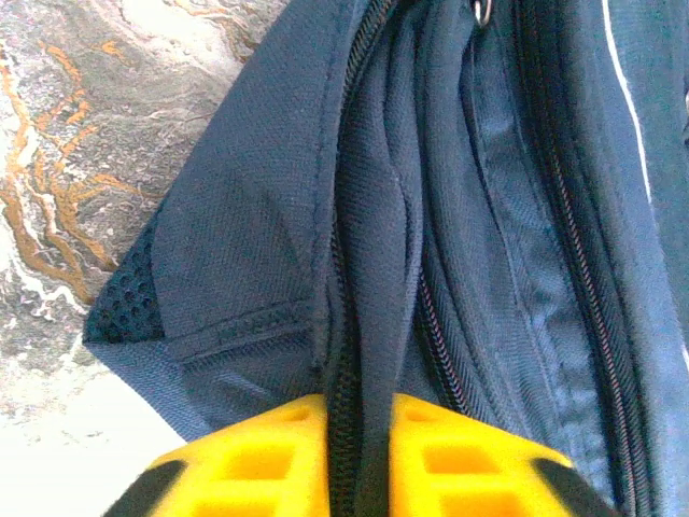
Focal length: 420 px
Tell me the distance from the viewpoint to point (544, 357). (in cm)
About 14.2 centimetres

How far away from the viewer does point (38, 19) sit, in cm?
About 9.7 centimetres

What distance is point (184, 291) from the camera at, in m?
About 0.099 metres

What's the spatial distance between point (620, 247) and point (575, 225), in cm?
About 1.6 centimetres

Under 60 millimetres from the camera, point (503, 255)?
No

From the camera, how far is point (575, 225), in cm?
About 14.0 centimetres

